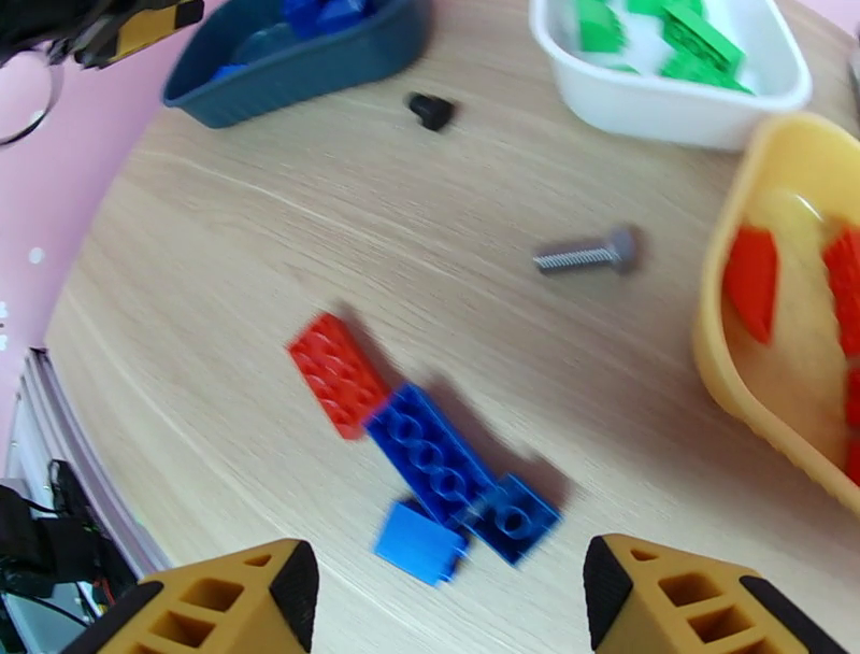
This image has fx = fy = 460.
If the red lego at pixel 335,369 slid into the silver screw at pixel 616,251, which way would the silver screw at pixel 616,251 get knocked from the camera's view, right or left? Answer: Right
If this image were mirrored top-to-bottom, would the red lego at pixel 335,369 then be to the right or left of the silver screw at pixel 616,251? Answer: Left
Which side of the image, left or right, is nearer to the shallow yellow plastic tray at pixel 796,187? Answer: Right
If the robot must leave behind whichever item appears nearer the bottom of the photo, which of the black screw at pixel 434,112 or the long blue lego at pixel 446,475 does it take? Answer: The black screw
